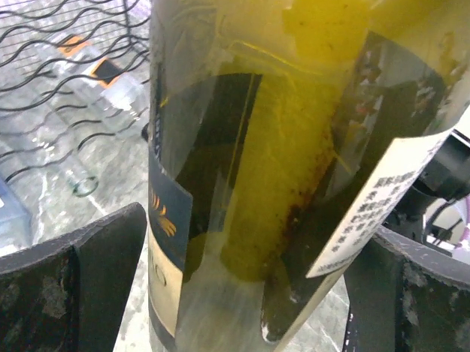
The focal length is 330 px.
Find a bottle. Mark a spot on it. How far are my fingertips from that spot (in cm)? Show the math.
Where the fingertips would meet: pixel (239, 212), depth ≈ 14.9 cm
Bottle: pixel (114, 94), depth ≈ 41.0 cm
Forward = object depth − fingertip depth = 41.0 − 14.9 = 26.1 cm
Right of the fingertips ≈ -16.9 cm
Down from the fingertips ≈ -11.8 cm
Straight-line distance = √(forward² + right² + down²) = √(26.1² + (-16.9)² + (-11.8)²) = 33.3 cm
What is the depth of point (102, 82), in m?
0.409
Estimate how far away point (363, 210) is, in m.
0.068
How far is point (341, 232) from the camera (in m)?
0.071
